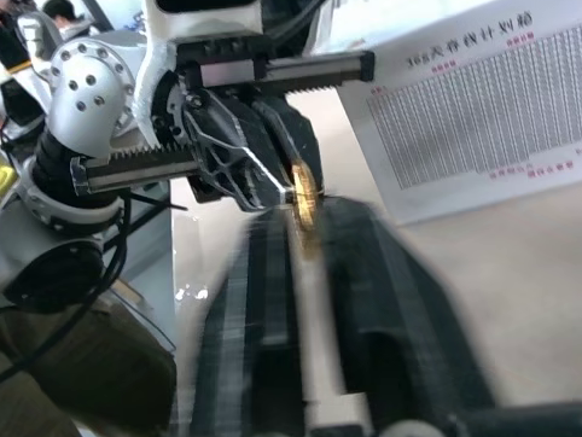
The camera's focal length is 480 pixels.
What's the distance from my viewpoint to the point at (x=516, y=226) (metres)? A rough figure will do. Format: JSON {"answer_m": 0.35}
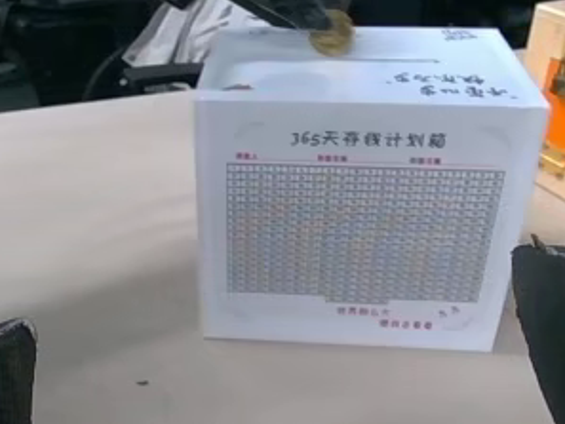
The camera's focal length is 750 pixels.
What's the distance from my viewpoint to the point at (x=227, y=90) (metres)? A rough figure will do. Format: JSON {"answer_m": 0.37}
